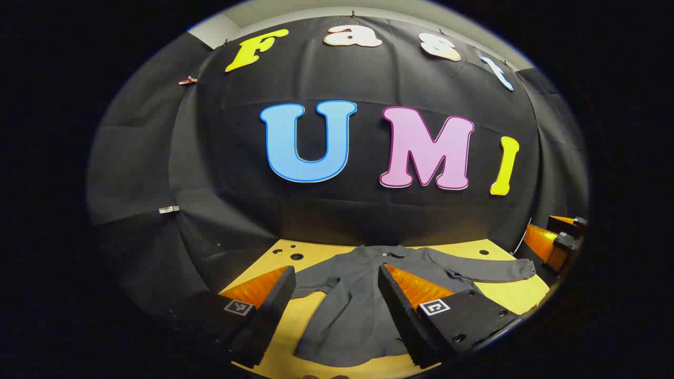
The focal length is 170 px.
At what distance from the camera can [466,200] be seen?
52.6 cm

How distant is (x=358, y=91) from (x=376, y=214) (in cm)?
49.8

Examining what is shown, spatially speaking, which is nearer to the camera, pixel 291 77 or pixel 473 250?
pixel 291 77

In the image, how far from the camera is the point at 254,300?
0.086 m

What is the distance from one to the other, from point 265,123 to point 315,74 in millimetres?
270

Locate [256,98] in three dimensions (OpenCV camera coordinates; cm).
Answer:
(-29.9, -41.0, 49.4)

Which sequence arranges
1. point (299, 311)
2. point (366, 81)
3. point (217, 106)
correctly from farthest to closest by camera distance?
point (217, 106), point (366, 81), point (299, 311)

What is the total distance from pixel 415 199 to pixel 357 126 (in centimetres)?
35.5

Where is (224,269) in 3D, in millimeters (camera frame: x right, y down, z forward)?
(-582, 454, 652)

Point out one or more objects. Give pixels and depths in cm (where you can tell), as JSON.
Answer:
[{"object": "yellow table", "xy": [518, 296]}, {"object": "dark grey long-sleeved shirt", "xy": [347, 316], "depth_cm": 30.6}]

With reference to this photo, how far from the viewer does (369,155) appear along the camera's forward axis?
0.524 meters

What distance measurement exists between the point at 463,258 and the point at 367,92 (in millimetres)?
773

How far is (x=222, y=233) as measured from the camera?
68.3 cm

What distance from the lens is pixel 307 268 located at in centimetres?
53.6

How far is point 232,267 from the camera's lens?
0.689 m

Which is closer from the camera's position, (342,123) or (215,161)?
(342,123)

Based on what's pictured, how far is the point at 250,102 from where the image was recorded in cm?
50.3

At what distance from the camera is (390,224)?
2.048 feet
